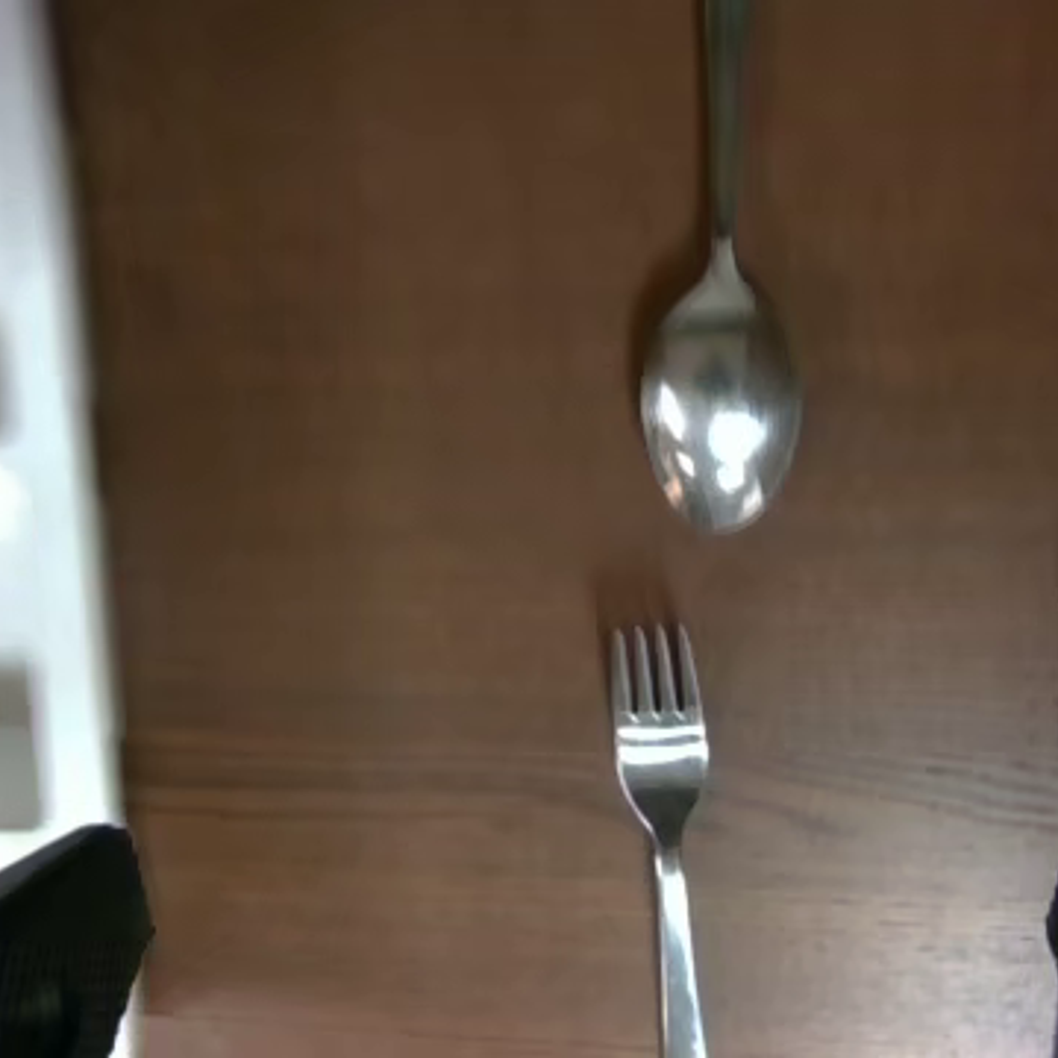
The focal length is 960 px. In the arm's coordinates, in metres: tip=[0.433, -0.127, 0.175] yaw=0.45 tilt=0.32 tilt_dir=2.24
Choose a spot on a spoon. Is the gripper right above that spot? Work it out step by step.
Spoon: at (718, 377)
Going straight down, the gripper lands at: (636, 572)
Error right in the image ≈ 0.022 m
Error up in the image ≈ 0.055 m
Image right, in the arm's axes = (cos(yaw), sin(yaw)) = (cos(0.45), sin(0.45)) = (0.900, 0.435)
Image up, in the arm's axes = (-sin(yaw), cos(yaw)) = (-0.435, 0.900)
Move = error right × image right + error up × image up = 0.022 × (0.900, 0.435) + 0.055 × (-0.435, 0.900) = (-0.004, 0.059) m
Goal = tip + move = (0.433, -0.127) + (-0.004, 0.059) = (0.429, -0.068) m
Distance to move = √((-0.004)² + 0.059²) = 0.059 m
Lined up (within 0.02 m)? 0.059 ≥ 0.02, so no
